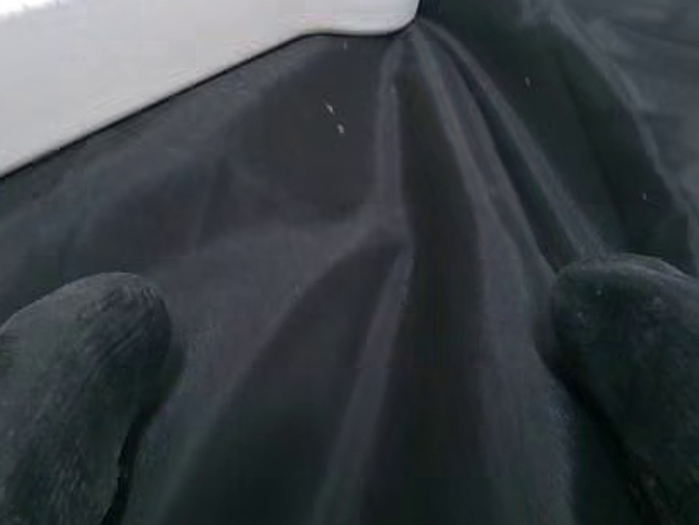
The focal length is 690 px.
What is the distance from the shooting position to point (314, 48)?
18.0 centimetres

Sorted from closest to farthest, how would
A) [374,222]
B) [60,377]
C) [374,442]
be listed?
[60,377]
[374,442]
[374,222]

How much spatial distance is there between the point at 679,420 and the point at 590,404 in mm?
22

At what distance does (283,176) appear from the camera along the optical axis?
0.452 feet

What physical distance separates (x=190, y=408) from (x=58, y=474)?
3.0 centimetres

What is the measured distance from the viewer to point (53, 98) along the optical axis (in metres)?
0.123

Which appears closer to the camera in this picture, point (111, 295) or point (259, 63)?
point (111, 295)

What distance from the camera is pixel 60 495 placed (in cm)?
6.4

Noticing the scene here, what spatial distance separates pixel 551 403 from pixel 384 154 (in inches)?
2.83

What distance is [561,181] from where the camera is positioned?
147mm

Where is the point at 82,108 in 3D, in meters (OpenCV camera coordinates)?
(-0.052, -0.030, 0.130)

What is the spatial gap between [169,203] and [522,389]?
0.224 ft

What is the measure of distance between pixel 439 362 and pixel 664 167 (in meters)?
0.076

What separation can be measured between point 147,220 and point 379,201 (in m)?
0.046

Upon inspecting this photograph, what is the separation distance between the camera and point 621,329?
0.277 ft

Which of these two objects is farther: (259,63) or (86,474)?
(259,63)

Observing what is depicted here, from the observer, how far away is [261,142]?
14.3cm

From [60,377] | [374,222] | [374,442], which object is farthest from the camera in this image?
[374,222]

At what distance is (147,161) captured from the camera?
130 mm

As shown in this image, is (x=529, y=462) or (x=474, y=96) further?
(x=474, y=96)

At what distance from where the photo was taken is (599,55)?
188mm

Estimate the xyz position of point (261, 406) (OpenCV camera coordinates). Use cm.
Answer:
(-1.2, 2.0, 9.5)

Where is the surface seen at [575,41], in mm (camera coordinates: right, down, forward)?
(64, -62, 194)
